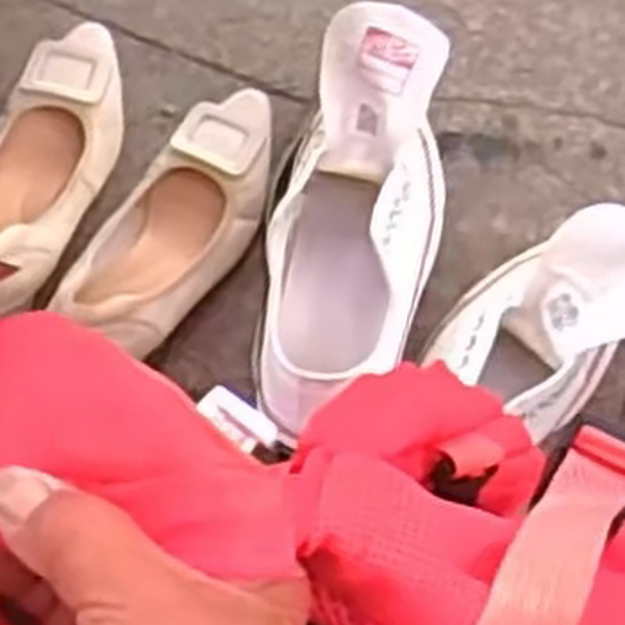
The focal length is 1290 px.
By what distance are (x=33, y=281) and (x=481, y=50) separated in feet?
1.232

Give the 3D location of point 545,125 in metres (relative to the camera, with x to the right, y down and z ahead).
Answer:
(0.169, -0.135, 0.927)

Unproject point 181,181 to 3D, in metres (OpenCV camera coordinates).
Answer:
(-0.088, -0.088, 0.868)

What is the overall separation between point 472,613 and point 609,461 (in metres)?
0.092

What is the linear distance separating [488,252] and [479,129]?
104 mm

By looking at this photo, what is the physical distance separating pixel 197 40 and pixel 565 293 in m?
0.355

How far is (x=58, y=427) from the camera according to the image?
33.2cm

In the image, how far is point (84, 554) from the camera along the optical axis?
0.303m

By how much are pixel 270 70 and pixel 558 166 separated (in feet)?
0.724

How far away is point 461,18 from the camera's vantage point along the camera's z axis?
967mm

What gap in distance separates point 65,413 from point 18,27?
2.234 ft

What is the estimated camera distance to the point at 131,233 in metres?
0.852

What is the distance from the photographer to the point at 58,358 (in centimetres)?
34.0

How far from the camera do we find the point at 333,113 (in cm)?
81.9

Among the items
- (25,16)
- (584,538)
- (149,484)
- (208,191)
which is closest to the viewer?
(149,484)

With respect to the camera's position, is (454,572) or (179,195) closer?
(454,572)

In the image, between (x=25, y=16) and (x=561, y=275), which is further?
(x=25, y=16)

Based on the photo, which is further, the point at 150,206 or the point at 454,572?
the point at 150,206

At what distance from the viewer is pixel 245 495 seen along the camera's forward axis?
0.326 meters

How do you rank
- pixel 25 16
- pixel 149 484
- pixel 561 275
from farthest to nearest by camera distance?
1. pixel 25 16
2. pixel 561 275
3. pixel 149 484

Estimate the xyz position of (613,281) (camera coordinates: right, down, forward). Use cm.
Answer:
(17.9, -1.9, 75.9)

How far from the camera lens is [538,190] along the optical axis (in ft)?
2.956

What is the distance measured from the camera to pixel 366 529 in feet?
1.092
